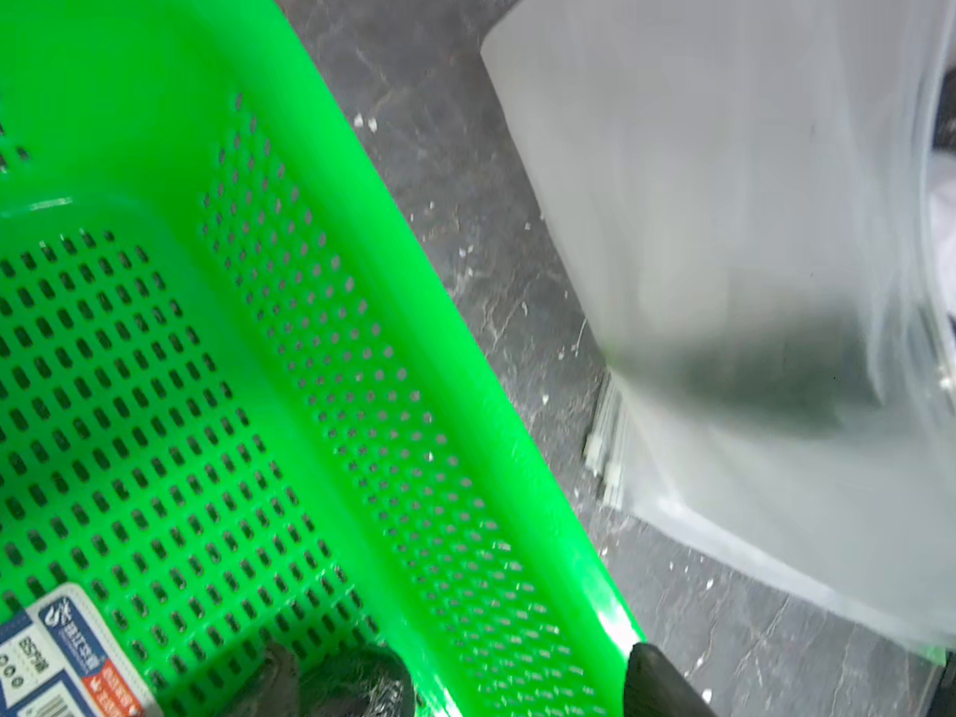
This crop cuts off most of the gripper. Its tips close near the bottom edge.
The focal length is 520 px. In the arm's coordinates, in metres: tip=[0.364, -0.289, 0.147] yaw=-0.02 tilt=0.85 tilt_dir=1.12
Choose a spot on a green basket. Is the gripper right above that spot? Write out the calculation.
Green basket: pixel (88, 310)
Where the gripper would land: (324, 610)
Offset right in the image ~ -0.093 m
Offset up in the image ~ 0.100 m
Image right, in the arm's axes = (cos(yaw), sin(yaw)) = (cos(-0.02), sin(-0.02)) = (1.000, -0.020)
Image up, in the arm's axes = (-sin(yaw), cos(yaw)) = (0.020, 1.000)
Move = offset right * image right + offset up * image up = -0.093 * (1.000, -0.020) + 0.100 * (0.020, 1.000) = (-0.091, 0.102) m
Target = tip + move = (0.364, -0.289) + (-0.091, 0.102) = (0.273, -0.187) m
Distance to move = sqrt((-0.091)**2 + 0.102**2) = 0.137 m
Lined up (within 0.02 m)? 0.137 >= 0.02, so no
